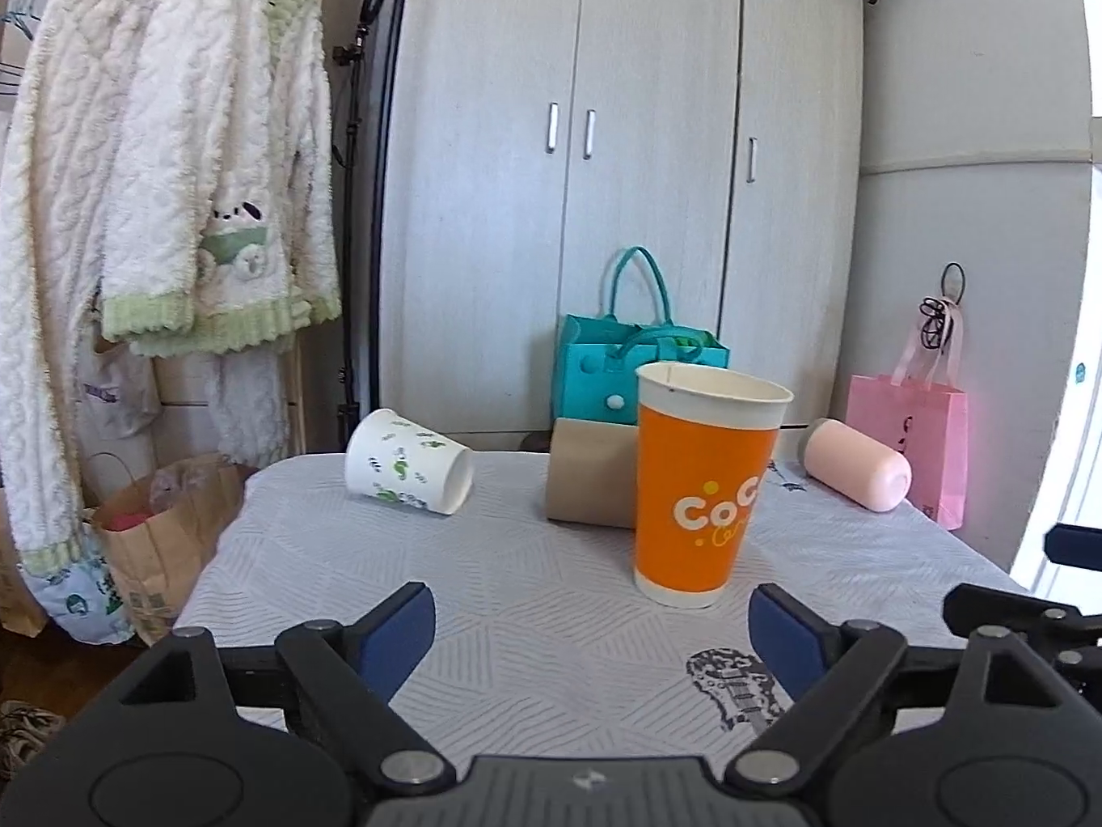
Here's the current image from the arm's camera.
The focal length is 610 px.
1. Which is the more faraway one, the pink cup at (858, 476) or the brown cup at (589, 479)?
pink cup
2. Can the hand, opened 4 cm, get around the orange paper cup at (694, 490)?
No
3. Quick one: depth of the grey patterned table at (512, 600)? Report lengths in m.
0.35
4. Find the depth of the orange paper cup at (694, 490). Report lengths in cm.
33
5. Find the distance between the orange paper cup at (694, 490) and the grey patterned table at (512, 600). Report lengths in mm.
125
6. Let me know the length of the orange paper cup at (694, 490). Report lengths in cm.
15
